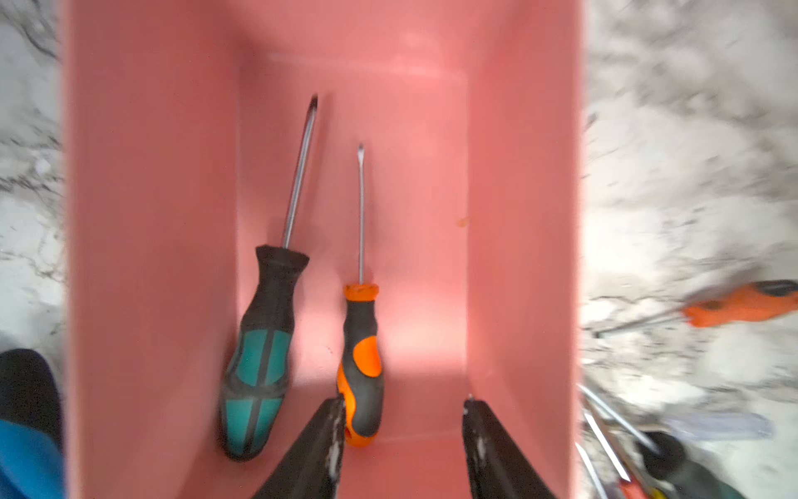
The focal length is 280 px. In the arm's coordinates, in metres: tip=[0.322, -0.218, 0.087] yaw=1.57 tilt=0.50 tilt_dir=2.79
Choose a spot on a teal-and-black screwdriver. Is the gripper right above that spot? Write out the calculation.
Teal-and-black screwdriver: pixel (259, 367)
Spot straight below the gripper: (380, 344)
Offset right in the image ≈ -0.060 m
Offset up in the image ≈ 0.001 m
Image right, in the arm's axes = (cos(yaw), sin(yaw)) = (cos(1.57), sin(1.57)) = (0.001, 1.000)
Image up, in the arm's axes = (-sin(yaw), cos(yaw)) = (-1.000, 0.001)
Move = offset right * image right + offset up * image up = -0.060 * (0.001, 1.000) + 0.001 * (-1.000, 0.001) = (-0.001, -0.060) m
New position = tip + move = (0.322, -0.218) + (-0.001, -0.060) = (0.321, -0.278) m
Length of the move = sqrt((-0.001)^2 + (-0.060)^2) = 0.060 m
Lined up (within 0.02 m)? 0.060 >= 0.02, so no
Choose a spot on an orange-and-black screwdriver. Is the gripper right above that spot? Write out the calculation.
Orange-and-black screwdriver: pixel (362, 371)
Spot straight below the gripper: (380, 344)
Offset right in the image ≈ -0.012 m
Offset up in the image ≈ -0.006 m
Image right, in the arm's axes = (cos(yaw), sin(yaw)) = (cos(1.57), sin(1.57)) = (0.001, 1.000)
Image up, in the arm's axes = (-sin(yaw), cos(yaw)) = (-1.000, 0.001)
Move = offset right * image right + offset up * image up = -0.012 * (0.001, 1.000) + (-0.006) * (-1.000, 0.001) = (0.006, -0.012) m
New position = tip + move = (0.322, -0.218) + (0.006, -0.012) = (0.328, -0.230) m
Length of the move = sqrt(0.006^2 + (-0.012)^2) = 0.013 m
Lined up (within 0.02 m)? 0.013 < 0.02, so yes
